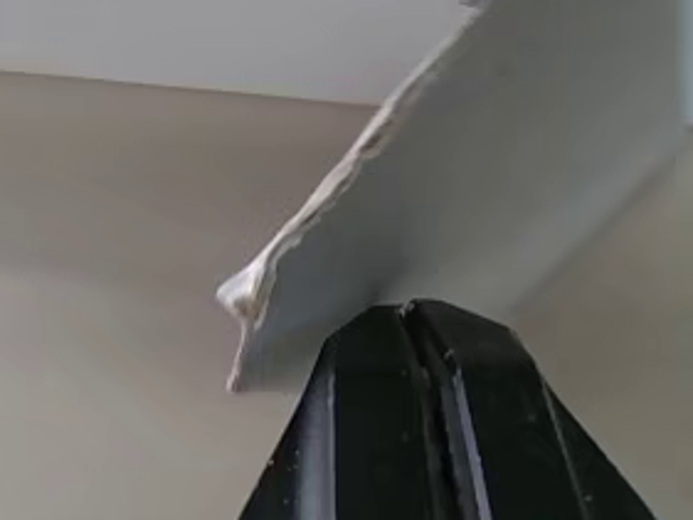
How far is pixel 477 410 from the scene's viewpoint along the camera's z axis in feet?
0.23

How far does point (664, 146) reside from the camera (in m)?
0.14

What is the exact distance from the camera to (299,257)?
0.09 metres

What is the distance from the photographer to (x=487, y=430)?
0.07 metres

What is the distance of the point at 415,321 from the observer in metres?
0.08

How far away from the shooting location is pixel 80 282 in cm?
17.2

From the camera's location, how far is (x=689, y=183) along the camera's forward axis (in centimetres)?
13.9

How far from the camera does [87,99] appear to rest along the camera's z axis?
18.0 centimetres

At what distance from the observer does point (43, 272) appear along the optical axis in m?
0.18
